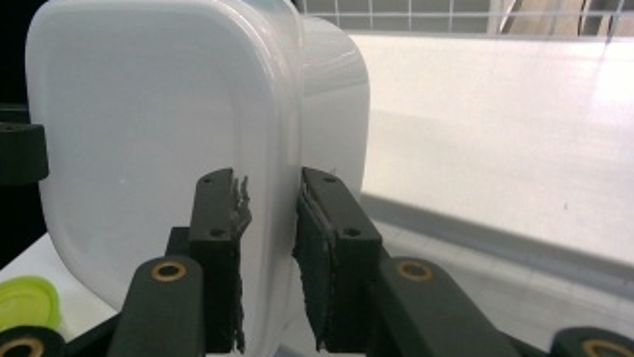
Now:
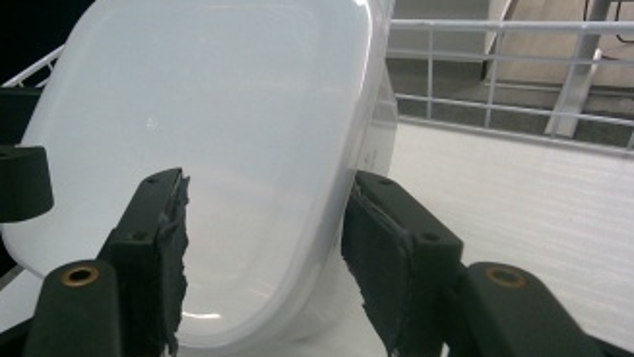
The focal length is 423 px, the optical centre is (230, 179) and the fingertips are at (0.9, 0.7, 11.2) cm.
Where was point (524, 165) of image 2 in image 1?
[519, 65]
